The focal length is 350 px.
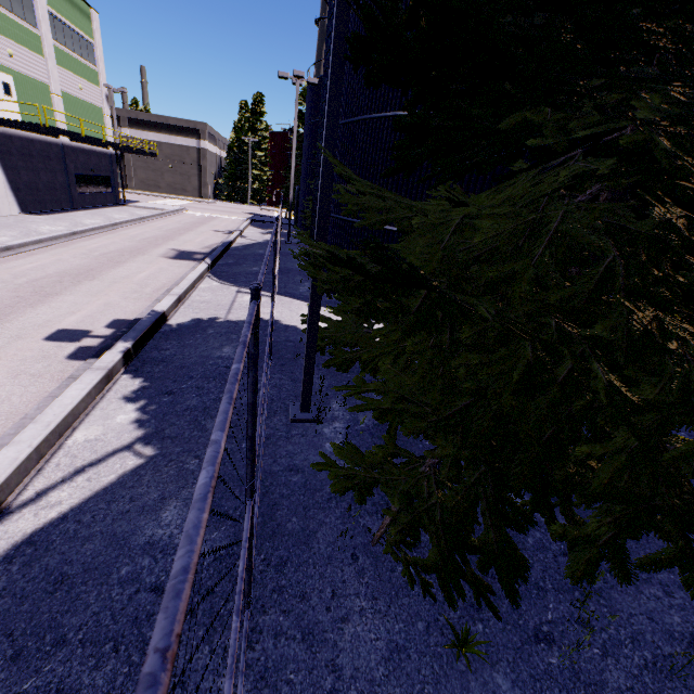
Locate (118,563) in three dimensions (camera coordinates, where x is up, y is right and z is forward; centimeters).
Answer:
(-222, -234, 356)

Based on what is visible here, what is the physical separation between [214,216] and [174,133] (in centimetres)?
2696

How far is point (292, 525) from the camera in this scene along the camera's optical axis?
4.21 m

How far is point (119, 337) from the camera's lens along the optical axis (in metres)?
8.27

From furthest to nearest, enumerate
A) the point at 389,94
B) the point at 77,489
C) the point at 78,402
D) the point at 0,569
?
the point at 389,94 > the point at 78,402 > the point at 77,489 > the point at 0,569

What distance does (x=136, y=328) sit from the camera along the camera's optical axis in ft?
27.4

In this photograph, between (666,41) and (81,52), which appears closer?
(666,41)

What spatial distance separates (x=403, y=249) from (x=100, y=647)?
497 centimetres

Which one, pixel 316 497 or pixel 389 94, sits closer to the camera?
pixel 316 497

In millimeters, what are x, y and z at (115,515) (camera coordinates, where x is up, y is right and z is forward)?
(-1987, -2729, 4090)

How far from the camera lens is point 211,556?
3734 mm

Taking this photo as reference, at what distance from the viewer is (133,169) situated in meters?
53.9

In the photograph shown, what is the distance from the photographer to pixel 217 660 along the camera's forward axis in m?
2.94

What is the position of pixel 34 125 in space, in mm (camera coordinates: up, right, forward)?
(12342, -17411, 19312)

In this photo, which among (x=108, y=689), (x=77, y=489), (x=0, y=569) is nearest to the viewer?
(x=108, y=689)

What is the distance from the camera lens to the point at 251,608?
323 cm

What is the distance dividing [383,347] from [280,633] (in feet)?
11.6

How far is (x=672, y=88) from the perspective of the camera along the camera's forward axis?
318cm

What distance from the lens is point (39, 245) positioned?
608 inches

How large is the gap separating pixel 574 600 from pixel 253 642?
341 cm

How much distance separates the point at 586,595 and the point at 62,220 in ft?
96.3

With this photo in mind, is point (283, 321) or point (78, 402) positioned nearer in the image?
point (78, 402)

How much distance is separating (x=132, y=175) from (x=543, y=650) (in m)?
68.4
